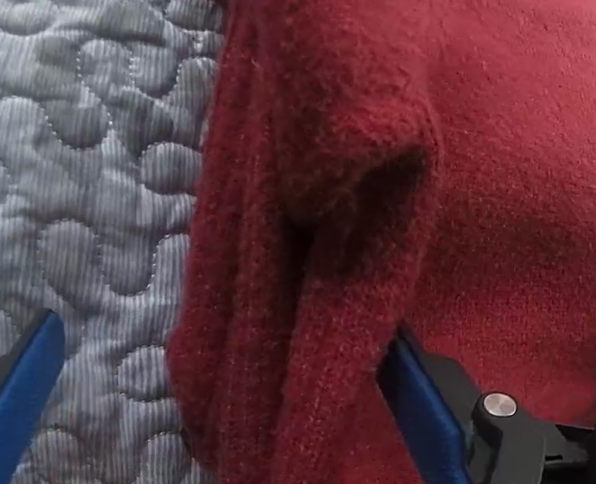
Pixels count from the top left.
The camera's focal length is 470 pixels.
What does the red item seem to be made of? Fuzzy knitted yarn, possibly wool
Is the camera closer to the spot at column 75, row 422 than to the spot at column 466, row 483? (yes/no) No.
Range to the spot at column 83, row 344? 125mm.
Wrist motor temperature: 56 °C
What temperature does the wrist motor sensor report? The wrist motor sensor reports 56 °C.
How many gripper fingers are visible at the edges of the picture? Two gripper fingers are visible.
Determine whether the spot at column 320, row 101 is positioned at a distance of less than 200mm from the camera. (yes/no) Yes.
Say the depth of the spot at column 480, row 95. 135mm.
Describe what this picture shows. A gripper with blue-padded fingers is positioned around a fold of a dark red knitted item lying on a grey quilted surface.
